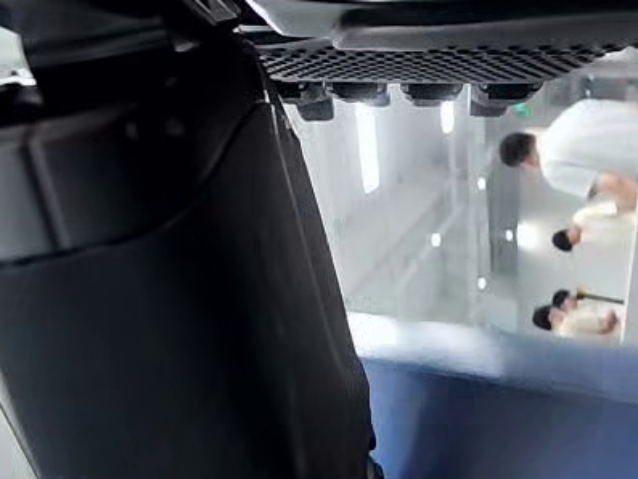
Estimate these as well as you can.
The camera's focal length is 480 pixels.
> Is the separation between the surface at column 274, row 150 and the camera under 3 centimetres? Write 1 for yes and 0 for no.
0
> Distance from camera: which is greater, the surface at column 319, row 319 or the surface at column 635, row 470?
The surface at column 635, row 470 is farther.
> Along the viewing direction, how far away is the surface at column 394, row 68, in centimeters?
9.2 centimetres or so.
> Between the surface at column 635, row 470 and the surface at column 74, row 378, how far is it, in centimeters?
About 12.6 centimetres apart.
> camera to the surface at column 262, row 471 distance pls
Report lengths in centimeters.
I'd say 6.9 centimetres.
